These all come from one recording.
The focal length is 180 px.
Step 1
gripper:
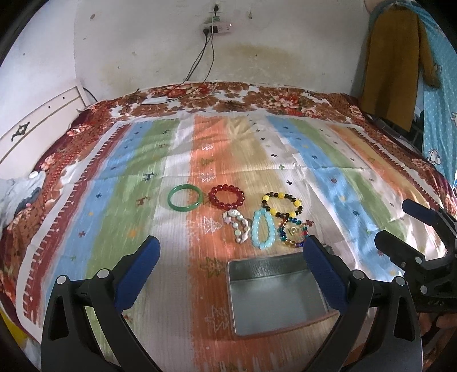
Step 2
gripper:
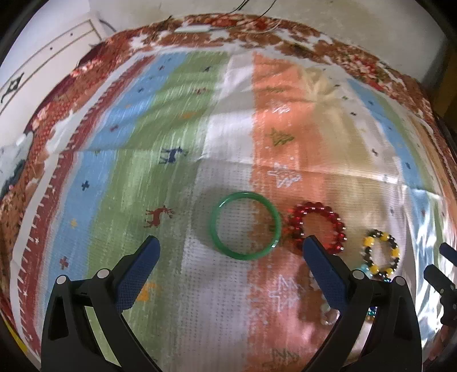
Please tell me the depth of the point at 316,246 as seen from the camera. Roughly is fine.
About 9 centimetres from the camera.

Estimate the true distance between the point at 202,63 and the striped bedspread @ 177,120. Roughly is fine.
That's roughly 23 centimetres.

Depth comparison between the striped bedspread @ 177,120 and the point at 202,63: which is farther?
The point at 202,63 is farther.

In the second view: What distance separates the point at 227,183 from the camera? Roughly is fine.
About 20 centimetres from the camera.

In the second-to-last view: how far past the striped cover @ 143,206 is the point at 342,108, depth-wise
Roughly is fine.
It's 58 centimetres deeper.

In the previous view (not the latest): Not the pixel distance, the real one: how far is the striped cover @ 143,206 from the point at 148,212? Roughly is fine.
~2 centimetres

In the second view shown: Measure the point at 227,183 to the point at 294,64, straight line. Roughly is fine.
That's roughly 42 centimetres.

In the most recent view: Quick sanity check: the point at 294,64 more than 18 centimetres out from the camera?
Yes.

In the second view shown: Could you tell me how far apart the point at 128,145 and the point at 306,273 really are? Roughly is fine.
My estimate is 28 centimetres.

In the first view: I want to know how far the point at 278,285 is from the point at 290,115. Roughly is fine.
Just about 79 centimetres.

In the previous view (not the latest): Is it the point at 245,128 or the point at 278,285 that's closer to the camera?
The closer one is the point at 278,285.

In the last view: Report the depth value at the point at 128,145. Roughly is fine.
22 centimetres from the camera.

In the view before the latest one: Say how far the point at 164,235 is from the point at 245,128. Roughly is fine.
My estimate is 49 centimetres.

